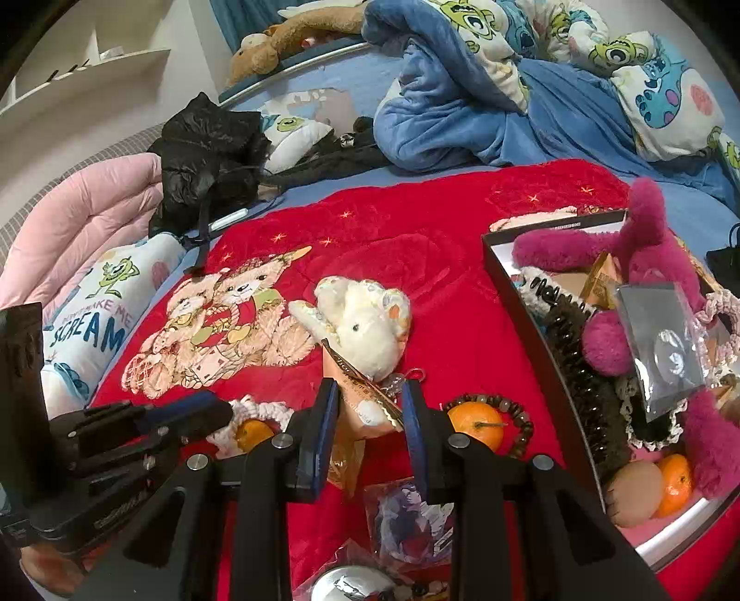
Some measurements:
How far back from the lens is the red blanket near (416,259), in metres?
0.340 m

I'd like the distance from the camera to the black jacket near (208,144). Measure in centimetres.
76.8 cm

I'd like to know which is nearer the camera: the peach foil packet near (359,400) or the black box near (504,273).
the peach foil packet

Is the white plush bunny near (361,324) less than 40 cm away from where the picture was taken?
yes

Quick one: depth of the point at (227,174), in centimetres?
73.7 cm

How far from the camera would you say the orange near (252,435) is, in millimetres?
184 mm

